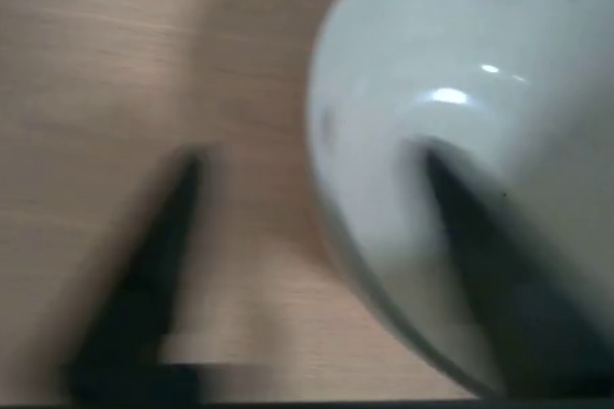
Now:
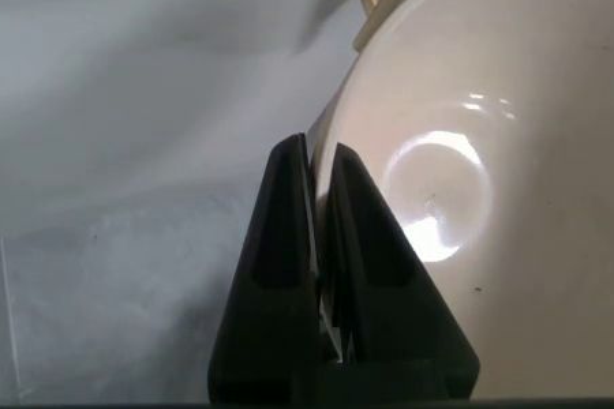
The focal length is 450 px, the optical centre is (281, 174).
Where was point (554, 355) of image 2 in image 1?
out of view
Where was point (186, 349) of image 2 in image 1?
out of view
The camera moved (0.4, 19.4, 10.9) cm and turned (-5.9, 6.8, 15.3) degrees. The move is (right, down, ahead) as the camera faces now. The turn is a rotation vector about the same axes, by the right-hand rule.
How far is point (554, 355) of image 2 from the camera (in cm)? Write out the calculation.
Same point in image 1: out of view, so can't triangulate
Depth ≈ 15.5 cm
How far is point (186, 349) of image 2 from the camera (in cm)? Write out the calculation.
Same point in image 1: out of view, so can't triangulate
Depth ≈ 71.0 cm
